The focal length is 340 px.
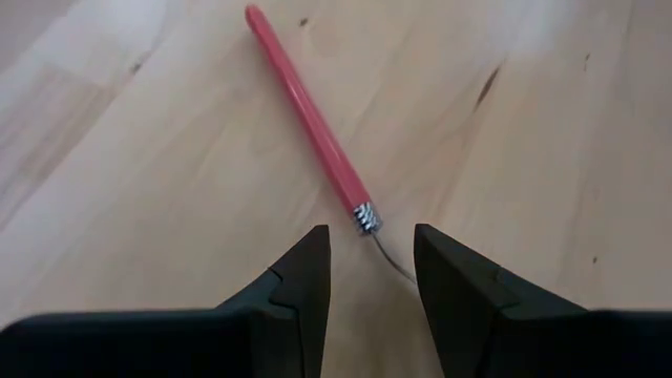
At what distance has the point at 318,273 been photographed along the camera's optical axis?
0.263 feet

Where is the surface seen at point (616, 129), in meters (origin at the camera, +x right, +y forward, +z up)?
(0.121, 0.145, 0.025)

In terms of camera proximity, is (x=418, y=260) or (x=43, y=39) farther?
(x=43, y=39)

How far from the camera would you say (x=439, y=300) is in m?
0.084

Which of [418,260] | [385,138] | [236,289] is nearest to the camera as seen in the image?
[418,260]

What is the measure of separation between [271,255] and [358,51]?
3.79 inches

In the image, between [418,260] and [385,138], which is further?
[385,138]

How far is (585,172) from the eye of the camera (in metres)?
0.138

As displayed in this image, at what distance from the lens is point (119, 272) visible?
11.8 centimetres

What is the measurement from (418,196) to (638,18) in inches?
5.85

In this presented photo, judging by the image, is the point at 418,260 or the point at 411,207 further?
the point at 411,207

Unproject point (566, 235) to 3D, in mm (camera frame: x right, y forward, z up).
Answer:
(88, 129, -18)

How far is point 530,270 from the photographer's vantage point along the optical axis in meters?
0.124

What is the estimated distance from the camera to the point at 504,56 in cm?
15.5

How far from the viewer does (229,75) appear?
146mm

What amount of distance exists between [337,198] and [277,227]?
0.025 metres

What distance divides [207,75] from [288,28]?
42 millimetres

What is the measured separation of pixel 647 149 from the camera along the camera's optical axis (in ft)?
0.467

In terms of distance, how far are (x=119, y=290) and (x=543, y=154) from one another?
0.169 meters

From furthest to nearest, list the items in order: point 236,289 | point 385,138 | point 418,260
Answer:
point 385,138
point 236,289
point 418,260

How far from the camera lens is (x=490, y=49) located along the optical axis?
0.156 metres

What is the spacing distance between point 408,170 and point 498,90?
2.25 inches

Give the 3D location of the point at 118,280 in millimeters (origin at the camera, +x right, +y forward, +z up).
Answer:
(-75, 117, -32)
